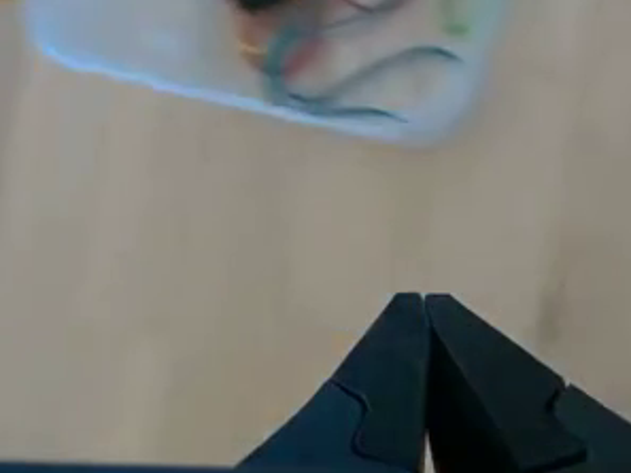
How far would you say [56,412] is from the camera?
0.298m

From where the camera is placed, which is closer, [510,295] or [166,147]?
[510,295]

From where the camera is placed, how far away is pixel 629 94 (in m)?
0.231

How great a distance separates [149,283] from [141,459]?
71 millimetres

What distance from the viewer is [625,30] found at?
0.760ft

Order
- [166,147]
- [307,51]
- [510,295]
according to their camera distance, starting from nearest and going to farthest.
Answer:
[510,295]
[307,51]
[166,147]

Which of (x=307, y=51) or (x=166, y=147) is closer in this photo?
(x=307, y=51)

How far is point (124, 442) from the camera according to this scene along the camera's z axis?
287 mm

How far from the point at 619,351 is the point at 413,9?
142mm

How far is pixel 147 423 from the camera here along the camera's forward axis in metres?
0.284

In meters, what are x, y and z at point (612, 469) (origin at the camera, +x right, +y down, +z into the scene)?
(0.025, 0.019, 0.057)

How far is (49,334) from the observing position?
11.82 inches

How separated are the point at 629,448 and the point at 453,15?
0.215m

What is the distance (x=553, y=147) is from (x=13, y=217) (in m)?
0.230

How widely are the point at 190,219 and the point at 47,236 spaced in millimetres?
69

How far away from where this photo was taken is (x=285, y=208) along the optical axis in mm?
269

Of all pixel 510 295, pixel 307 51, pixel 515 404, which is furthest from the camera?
pixel 307 51

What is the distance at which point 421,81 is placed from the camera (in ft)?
0.827

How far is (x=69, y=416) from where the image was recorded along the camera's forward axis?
0.296m

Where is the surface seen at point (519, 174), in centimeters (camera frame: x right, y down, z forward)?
(7.2, -2.2, 24.1)

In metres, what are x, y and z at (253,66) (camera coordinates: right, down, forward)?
(-0.024, -0.068, 0.274)

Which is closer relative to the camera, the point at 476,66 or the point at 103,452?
the point at 476,66

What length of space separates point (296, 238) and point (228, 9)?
0.323ft
